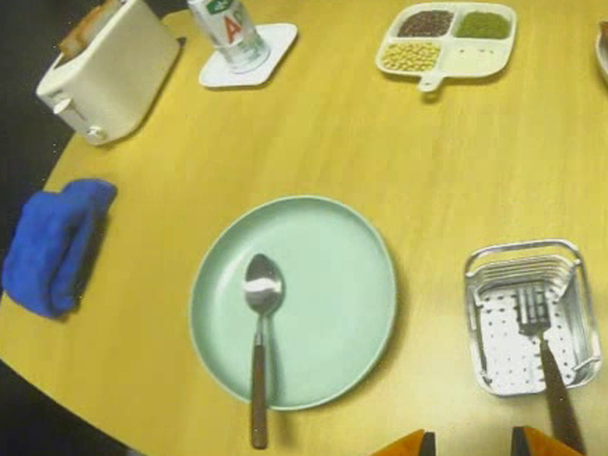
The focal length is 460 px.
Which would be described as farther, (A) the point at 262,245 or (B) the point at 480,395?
(A) the point at 262,245

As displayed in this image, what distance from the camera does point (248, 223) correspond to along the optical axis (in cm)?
45.2

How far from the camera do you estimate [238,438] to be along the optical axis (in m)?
0.377

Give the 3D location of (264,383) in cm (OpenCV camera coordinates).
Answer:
(-3.9, 14.1, 35.5)

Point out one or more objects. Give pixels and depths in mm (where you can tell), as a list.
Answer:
- green plate (320, 273): 410 mm
- spoon (259, 329): 390 mm
- toaster (108, 72): 595 mm
- white coaster (278, 44): 633 mm
- wire cutlery holder (489, 348)
- blue cloth (55, 245)

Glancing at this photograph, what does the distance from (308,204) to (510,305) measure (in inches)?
8.28

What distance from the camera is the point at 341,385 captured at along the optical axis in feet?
1.130

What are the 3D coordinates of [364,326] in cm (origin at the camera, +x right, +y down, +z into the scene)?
(4.7, 9.2, 36.6)

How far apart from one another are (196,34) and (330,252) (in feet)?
2.037

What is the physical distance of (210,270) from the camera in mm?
448

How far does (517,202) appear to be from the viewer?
36.6cm

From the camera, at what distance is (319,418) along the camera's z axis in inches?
13.91

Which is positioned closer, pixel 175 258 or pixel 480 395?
pixel 480 395

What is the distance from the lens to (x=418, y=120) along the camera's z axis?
1.505 ft

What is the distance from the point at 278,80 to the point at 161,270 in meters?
0.312

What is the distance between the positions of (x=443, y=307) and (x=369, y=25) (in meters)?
0.464

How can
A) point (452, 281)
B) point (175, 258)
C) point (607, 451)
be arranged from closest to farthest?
point (607, 451), point (452, 281), point (175, 258)

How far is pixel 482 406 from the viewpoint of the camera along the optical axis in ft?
0.985
